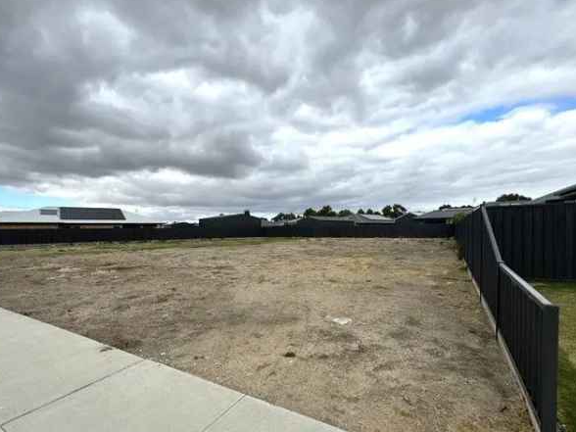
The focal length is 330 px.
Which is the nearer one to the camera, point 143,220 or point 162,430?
point 162,430

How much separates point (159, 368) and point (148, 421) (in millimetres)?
1007

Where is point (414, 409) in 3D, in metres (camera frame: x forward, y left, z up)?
(2.92, -1.10, -1.71)

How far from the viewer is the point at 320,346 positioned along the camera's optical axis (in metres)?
4.36

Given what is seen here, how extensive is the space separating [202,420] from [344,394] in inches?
53.3

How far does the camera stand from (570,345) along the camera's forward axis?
4.51 meters

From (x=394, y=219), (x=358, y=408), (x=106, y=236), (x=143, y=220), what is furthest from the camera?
(x=394, y=219)

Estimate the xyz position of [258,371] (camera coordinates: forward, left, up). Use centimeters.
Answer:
(356, 34, -173)

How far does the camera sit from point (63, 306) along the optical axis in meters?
6.38

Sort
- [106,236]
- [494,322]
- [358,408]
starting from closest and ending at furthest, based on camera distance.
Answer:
[358,408] < [494,322] < [106,236]

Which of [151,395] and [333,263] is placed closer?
[151,395]

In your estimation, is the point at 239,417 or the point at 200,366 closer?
the point at 239,417

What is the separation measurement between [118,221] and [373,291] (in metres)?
62.1

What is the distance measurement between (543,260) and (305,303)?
6244mm

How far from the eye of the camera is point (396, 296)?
740 centimetres

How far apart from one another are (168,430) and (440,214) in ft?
214

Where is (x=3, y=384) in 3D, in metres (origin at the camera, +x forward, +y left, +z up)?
(3.04, 2.88, -1.71)

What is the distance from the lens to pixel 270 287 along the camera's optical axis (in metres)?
8.34

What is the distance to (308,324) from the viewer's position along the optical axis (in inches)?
208

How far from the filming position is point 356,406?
2.92 meters

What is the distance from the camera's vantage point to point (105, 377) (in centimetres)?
325

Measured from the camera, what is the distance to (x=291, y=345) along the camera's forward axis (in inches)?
173

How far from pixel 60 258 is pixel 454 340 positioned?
19.1m
